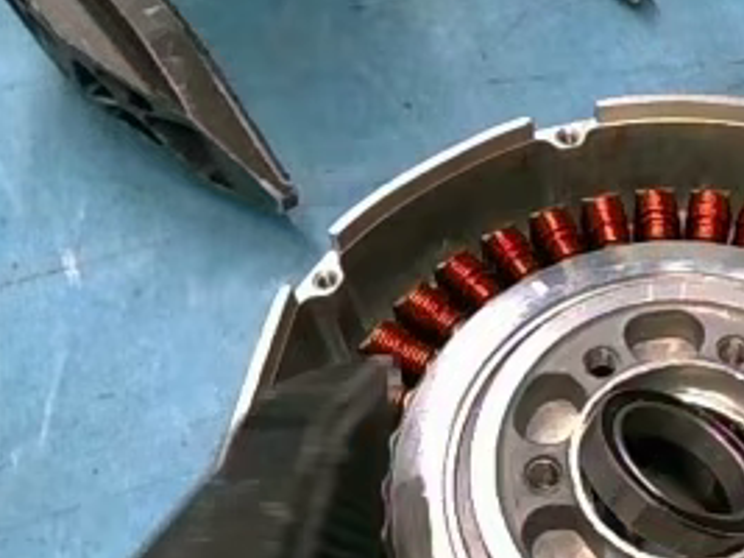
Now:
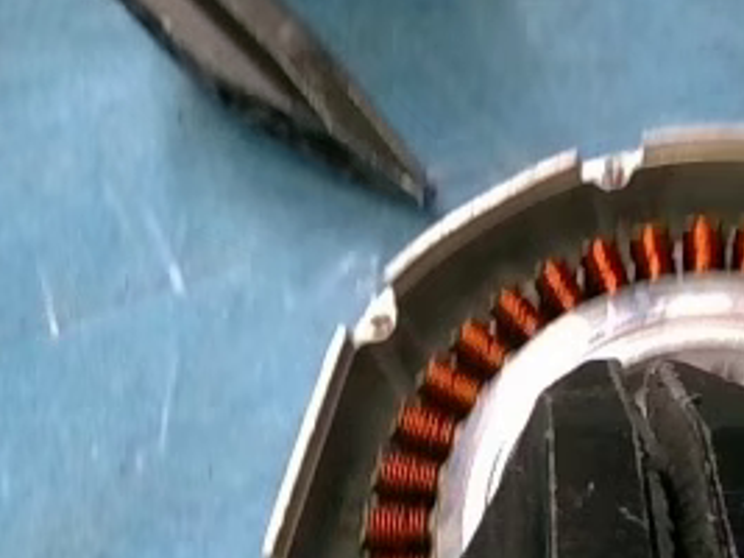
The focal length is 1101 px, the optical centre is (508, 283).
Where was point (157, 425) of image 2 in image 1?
[38, 420]
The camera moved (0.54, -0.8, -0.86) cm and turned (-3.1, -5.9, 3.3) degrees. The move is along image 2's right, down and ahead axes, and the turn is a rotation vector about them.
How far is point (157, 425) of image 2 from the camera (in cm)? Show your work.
Match in image 1: (38, 420)
Lens distortion: small
Corrected for the turn = (38, 420) rotated by (3.1, 5.9, -3.3) degrees = (176, 378)
Disparity in y = 378 - 425 = -47 px
Pixels from centre = 378 - 283 = 95 px
Depth = (focal length * move down - pixels from centre * move ahead) / disparity = (1101 * (-0.8) - 95 * (-0.86)) / (-47) = (-880.8 - (-81.7)) / (-47) = -799.1 / (-47) = 17.0 cm
